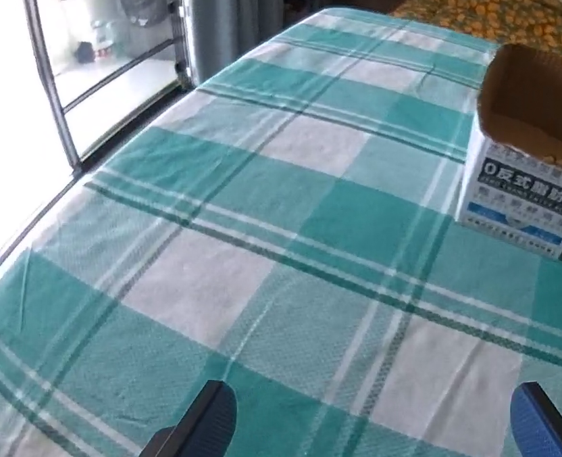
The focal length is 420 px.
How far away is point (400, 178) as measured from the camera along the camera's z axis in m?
0.335

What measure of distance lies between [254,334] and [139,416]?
83mm

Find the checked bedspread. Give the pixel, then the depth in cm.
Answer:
(307,248), 28.4 cm

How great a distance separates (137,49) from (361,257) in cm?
248.8

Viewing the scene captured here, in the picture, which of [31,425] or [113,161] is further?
[113,161]

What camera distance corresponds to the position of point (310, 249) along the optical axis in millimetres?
284

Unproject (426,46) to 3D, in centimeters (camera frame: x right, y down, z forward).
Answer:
(20.4, -28.0, 56.1)

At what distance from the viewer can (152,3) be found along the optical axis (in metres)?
2.015

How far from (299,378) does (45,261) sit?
0.707 feet

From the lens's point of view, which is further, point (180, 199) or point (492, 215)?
point (180, 199)

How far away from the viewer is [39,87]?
142.3 cm

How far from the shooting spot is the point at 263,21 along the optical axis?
178.1 centimetres

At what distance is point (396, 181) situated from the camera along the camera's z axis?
0.332 metres

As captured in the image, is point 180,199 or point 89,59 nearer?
point 180,199

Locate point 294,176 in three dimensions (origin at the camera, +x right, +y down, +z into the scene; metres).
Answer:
(0.011, -0.042, 0.340)

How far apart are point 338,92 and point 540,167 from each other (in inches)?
10.21

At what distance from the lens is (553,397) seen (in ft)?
0.632

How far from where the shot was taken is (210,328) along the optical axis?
243 mm
